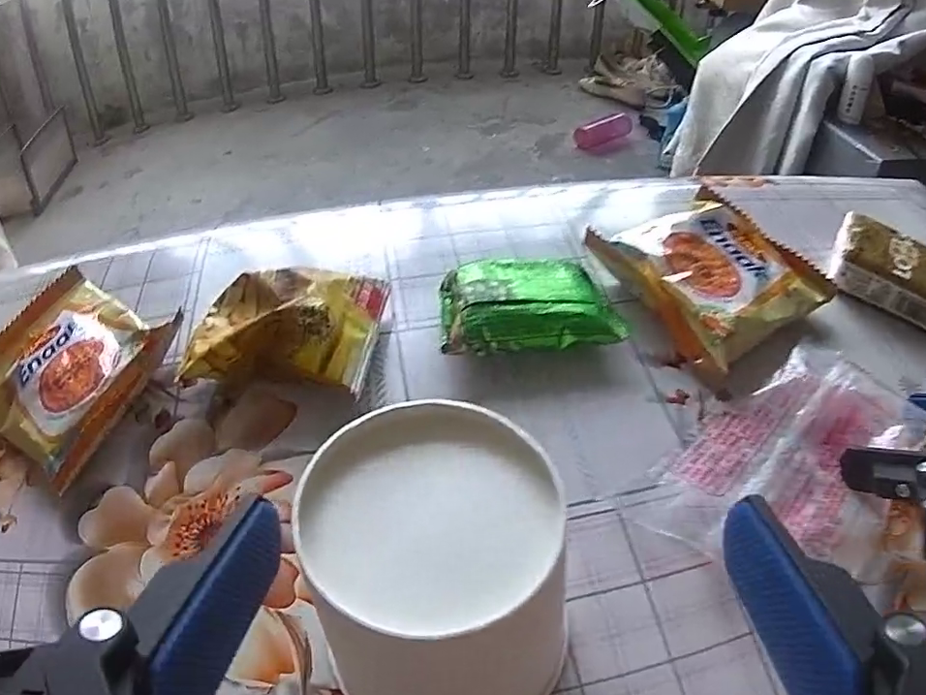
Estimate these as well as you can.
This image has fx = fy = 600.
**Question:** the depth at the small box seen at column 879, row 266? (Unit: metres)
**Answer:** 0.271

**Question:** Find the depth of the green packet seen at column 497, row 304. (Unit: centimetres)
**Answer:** 24.3

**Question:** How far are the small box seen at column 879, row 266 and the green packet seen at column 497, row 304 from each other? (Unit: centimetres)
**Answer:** 21.0

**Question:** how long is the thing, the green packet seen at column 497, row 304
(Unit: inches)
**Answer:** 2.8

